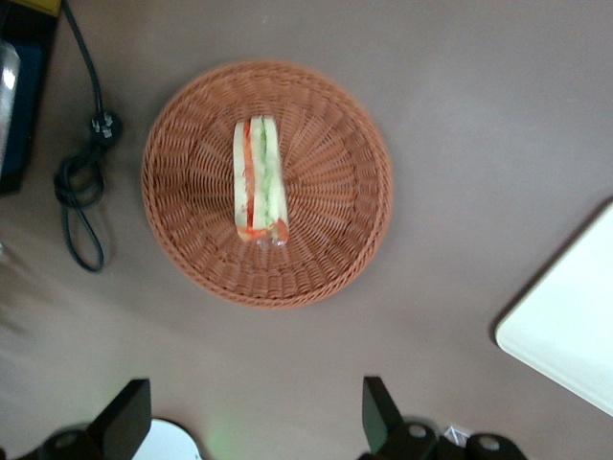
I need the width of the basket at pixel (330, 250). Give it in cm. About 29 centimeters.
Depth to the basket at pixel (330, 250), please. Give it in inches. Looks like 19 inches.
